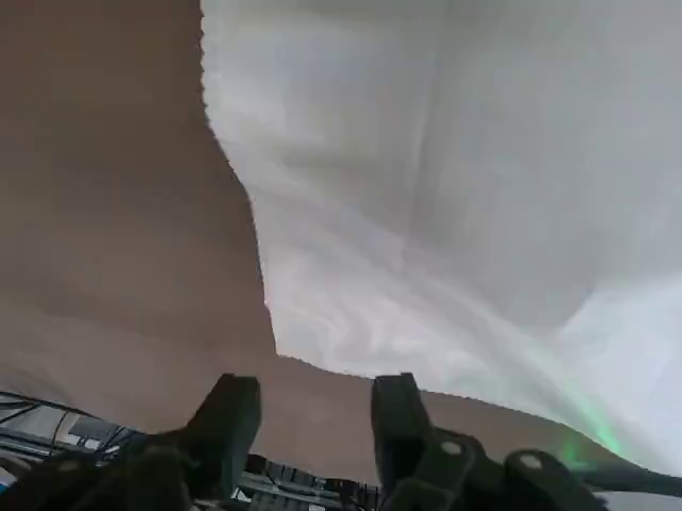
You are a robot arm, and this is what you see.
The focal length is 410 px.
The distance from the camera to the spot at pixel (115, 392) is 52cm.
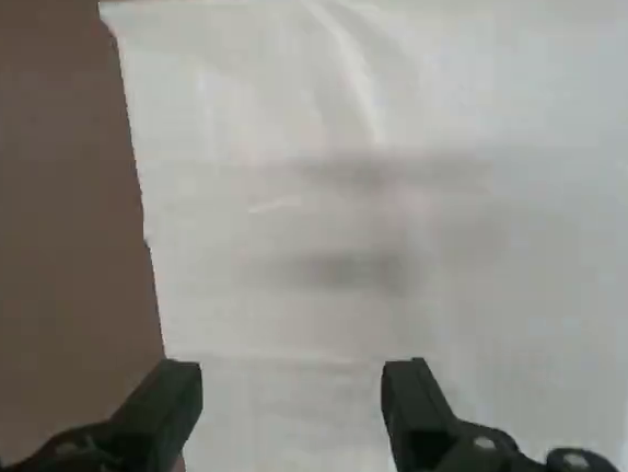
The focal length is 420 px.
The distance from the camera to the spot at pixel (305, 128) is 37cm.
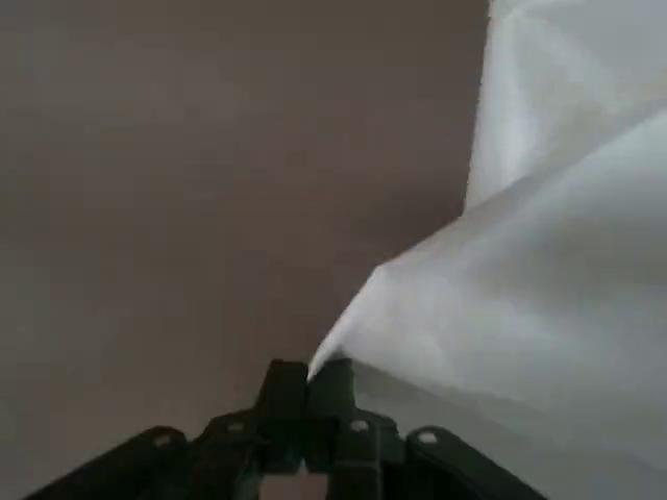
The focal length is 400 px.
The distance from the camera to the spot at pixel (342, 55) is 19cm.
